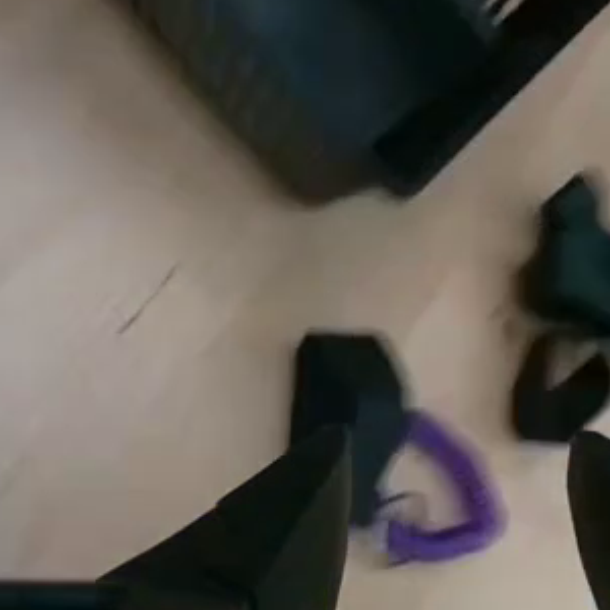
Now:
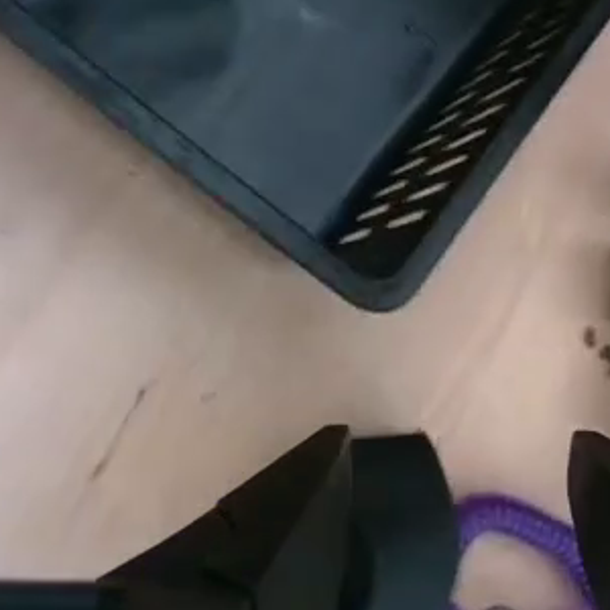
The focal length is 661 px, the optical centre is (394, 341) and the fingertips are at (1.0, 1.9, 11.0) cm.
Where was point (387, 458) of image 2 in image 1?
[350, 350]
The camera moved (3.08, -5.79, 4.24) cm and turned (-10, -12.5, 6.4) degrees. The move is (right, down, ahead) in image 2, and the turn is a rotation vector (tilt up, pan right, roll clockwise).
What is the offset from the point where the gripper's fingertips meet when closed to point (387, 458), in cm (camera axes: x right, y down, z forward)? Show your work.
In image 1: (350, 350)
Lens distortion: small
Without the rotation = (350, 350) rotated by (10, 12.5, -6.4) degrees = (490, 230)
Disparity in y = 230 - 458 = -228 px
Pixels from centre = 230 - 341 = -111 px
Depth = (focal length × move down - pixels from centre × move ahead) / disparity = (661 × (-5.79) - (-111) × 4.24) / (-228) = (-3827.19 - (-470.64)) / (-228) = -3356.55 / (-228) = 14.7 cm
Right of the camera = (x - centre x) × depth / focal length = (387 - 394) × 14.7 / 661 = -0.2 cm
Down from the camera = (y - centre y) × depth / focal length = (458 - 341) × 14.7 / 661 = 2.6 cm
Offset = (right, down, depth) - fingertips = (-0.2, 2.6, 14.7) - (1.0, 1.9, 11.0) = (-1.2, 0.7, 3.7) cm
Would the fingertips close on that exact spot? no
